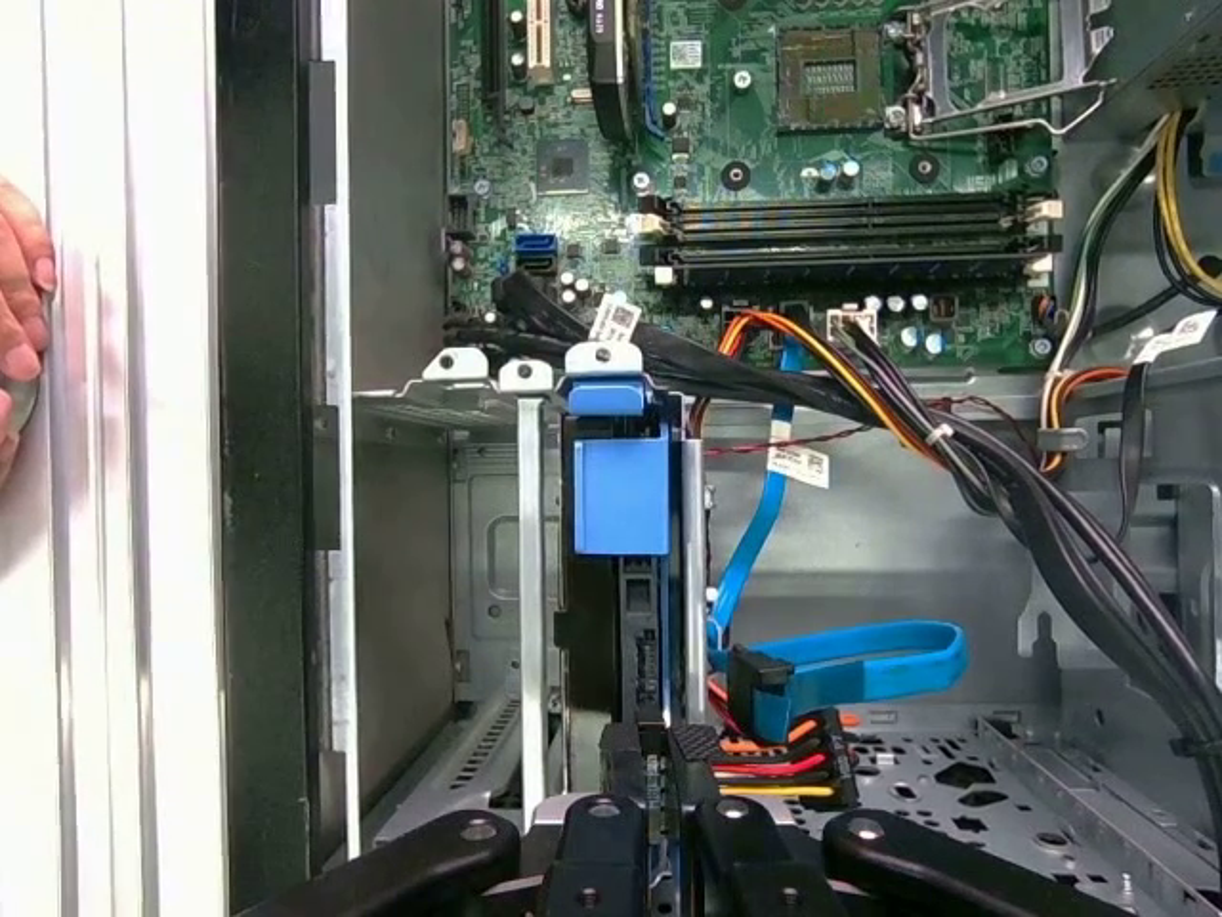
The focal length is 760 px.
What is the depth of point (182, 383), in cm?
34.9
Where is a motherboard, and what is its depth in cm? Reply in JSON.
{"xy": [697, 161], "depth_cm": 31.2}
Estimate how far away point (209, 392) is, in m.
0.348
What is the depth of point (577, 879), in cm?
8.9
